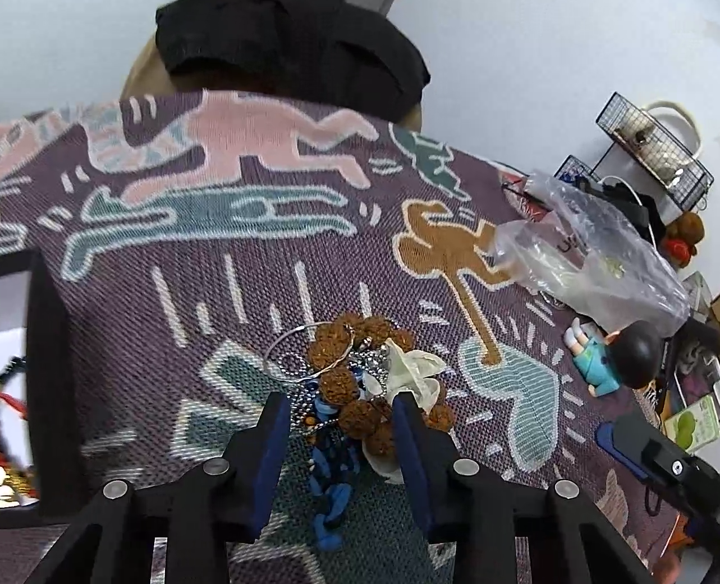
- estimated depth of the black garment seen at [291, 51]: 447 millimetres
- 3D distance between the black garment seen at [291, 51] and the spot at [415, 292]: 452 millimetres
- the spot at [381, 519] range from camera: 148 millimetres
- the spot at [436, 444] depth estimate: 87 millimetres
- camera range to the spot at [486, 47]: 873 millimetres
